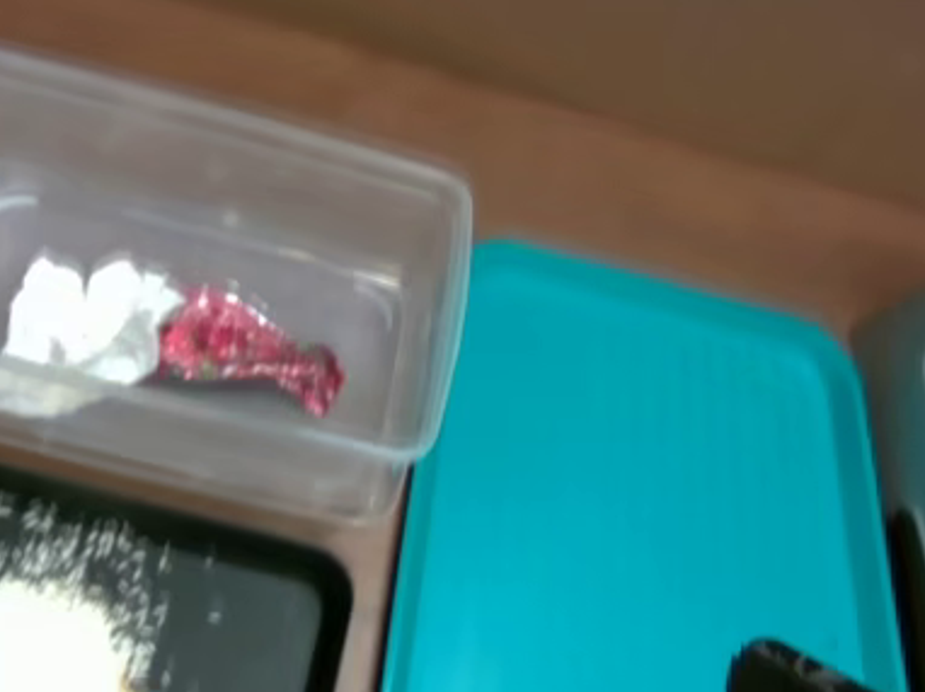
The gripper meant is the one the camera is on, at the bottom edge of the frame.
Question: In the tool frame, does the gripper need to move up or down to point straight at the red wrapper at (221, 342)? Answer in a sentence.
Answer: It's down.

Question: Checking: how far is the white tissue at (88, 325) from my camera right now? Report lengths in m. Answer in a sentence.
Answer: That's 0.433 m.

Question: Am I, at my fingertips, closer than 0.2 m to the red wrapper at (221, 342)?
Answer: No.

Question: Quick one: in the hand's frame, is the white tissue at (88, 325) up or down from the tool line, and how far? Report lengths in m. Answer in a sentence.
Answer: Move the gripper 0.085 m down.

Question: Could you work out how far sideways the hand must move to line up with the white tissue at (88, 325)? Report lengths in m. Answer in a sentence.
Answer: It comes to 0.148 m left.

